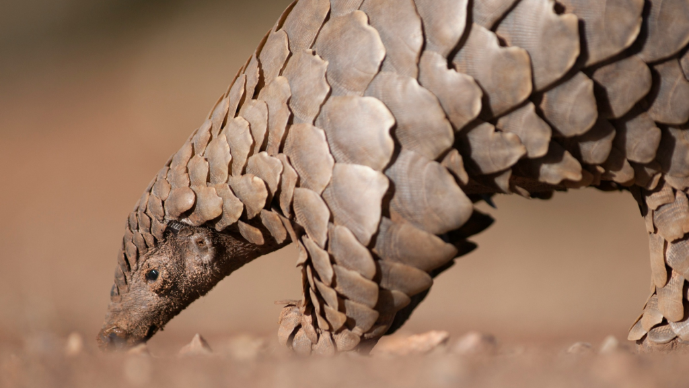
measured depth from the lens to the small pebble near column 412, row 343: 0.36 m
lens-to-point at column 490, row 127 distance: 0.21 m
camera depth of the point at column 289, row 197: 0.23 m
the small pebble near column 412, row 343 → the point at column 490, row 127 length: 0.17 m
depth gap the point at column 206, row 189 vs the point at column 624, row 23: 0.04 m
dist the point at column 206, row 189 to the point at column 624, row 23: 0.14 m
